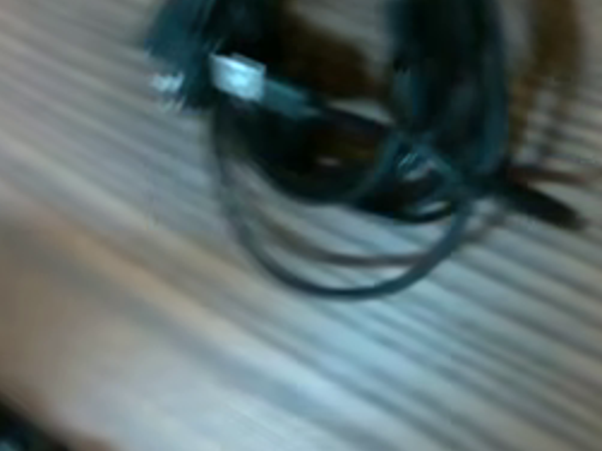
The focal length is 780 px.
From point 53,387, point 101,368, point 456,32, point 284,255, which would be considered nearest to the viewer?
point 456,32

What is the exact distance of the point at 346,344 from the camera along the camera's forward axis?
10.04 inches

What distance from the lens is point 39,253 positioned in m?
0.347

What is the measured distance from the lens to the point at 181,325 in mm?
304

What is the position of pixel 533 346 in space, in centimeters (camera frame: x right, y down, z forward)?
(6.5, 3.4, 21.2)

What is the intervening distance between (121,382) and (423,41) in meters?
0.213

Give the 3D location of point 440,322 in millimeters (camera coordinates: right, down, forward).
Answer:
(42, 29, 230)

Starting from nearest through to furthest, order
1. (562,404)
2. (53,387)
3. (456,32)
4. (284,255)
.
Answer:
(456,32)
(562,404)
(284,255)
(53,387)

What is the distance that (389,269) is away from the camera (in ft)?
0.774

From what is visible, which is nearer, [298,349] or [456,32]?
[456,32]

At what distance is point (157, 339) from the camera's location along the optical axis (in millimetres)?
316

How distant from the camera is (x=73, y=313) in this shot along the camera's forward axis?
345 mm

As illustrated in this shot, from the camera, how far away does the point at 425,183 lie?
20.6 cm

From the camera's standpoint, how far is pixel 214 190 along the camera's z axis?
273mm

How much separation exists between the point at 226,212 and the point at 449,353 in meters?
0.091

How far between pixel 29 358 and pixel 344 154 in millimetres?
211

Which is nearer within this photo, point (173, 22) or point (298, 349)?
point (173, 22)

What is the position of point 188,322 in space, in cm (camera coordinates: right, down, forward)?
(-4.0, 3.6, 30.1)

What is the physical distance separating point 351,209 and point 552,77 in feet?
0.246

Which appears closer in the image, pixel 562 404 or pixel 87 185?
pixel 562 404

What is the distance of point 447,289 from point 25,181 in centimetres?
19.5

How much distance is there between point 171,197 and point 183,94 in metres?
0.053

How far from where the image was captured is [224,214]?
273 millimetres
